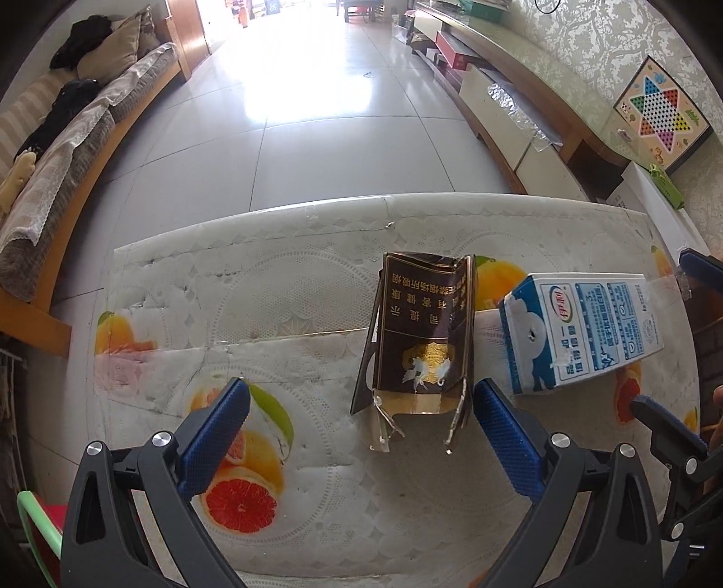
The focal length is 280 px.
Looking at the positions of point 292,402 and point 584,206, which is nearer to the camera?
point 292,402

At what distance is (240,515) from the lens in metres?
0.097

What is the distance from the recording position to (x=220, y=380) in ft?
0.397

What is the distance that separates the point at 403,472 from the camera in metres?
0.109

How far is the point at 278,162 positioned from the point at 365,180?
0.296 metres

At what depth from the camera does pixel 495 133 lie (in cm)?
70.5

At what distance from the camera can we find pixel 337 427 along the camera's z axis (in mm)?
116

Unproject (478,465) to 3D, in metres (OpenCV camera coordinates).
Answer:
(0.056, 0.077, 0.109)

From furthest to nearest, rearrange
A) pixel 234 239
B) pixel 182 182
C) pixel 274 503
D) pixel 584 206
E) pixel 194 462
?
1. pixel 182 182
2. pixel 584 206
3. pixel 234 239
4. pixel 274 503
5. pixel 194 462

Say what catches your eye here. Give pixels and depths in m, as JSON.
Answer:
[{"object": "torn brown cigarette pack", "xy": [420, 339], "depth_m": 0.114}, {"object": "blue-and-white milk carton", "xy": [583, 330], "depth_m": 0.095}]

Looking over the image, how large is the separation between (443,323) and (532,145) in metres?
0.742

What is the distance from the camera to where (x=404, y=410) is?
0.341 ft

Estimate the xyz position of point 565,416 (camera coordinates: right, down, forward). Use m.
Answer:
(0.114, 0.063, 0.116)

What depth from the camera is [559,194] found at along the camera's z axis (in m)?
0.518

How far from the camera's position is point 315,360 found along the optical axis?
0.416 feet

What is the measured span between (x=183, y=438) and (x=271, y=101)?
4.365 ft

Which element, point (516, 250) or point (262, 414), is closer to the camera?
point (262, 414)

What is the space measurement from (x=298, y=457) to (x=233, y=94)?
5.148ft
